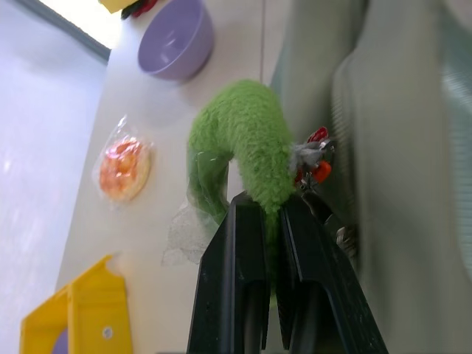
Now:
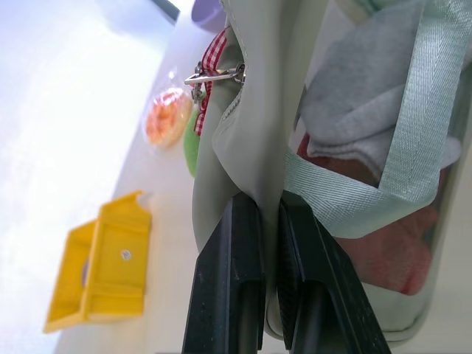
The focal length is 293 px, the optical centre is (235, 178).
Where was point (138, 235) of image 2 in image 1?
[116, 306]
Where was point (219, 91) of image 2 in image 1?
hidden
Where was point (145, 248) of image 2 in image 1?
[126, 318]
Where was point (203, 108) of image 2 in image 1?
hidden
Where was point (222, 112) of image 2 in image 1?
hidden
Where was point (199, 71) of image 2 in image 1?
hidden
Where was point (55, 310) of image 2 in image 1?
out of view
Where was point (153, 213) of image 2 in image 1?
[126, 277]
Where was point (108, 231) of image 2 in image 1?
[84, 311]
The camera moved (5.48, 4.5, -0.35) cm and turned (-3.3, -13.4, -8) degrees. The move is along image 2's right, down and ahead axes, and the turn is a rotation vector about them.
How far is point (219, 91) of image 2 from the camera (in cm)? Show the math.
Match in image 1: hidden, so can't triangulate
Depth ≈ 11.5 cm
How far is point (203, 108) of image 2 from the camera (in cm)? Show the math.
Match in image 1: hidden, so can't triangulate
Depth ≈ 13.6 cm
